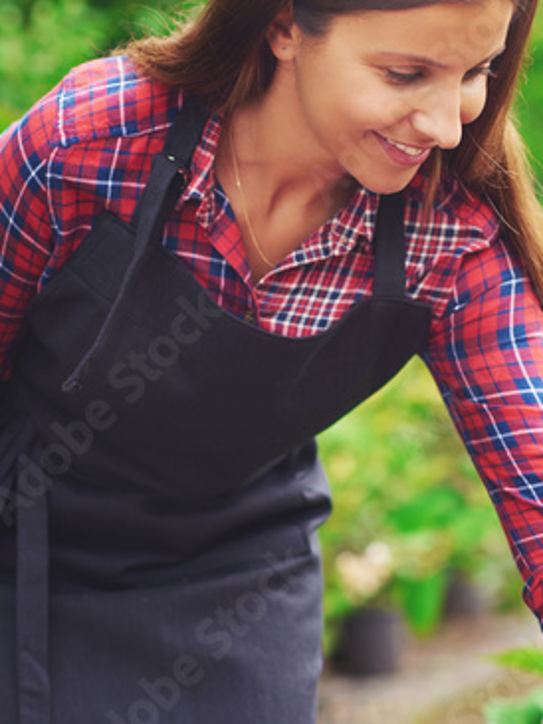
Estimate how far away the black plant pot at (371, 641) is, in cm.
616.8
